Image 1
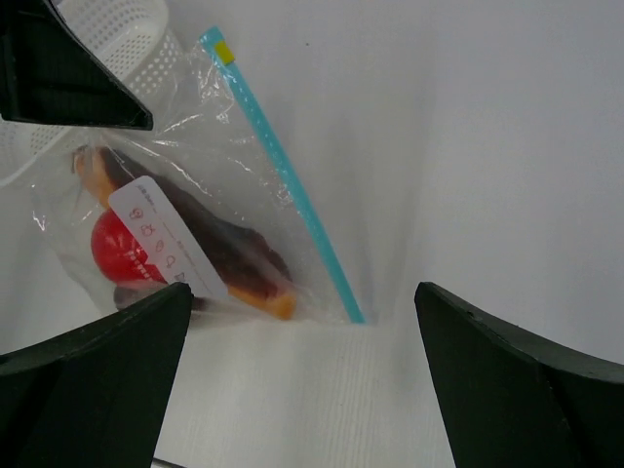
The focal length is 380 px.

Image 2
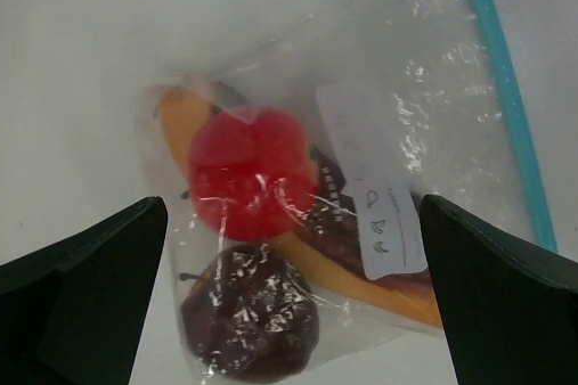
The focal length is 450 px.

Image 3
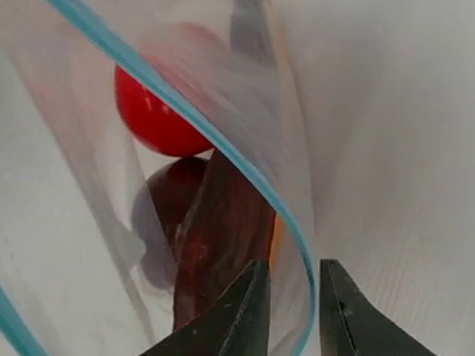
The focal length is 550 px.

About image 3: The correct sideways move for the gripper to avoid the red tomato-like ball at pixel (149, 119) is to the right.
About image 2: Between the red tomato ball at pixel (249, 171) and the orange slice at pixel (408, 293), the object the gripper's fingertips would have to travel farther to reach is the orange slice.
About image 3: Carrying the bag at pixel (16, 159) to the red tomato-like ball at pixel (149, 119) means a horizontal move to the right in the frame.
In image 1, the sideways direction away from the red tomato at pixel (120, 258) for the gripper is right.
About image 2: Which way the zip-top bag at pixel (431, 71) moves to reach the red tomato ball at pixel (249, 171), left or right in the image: left.
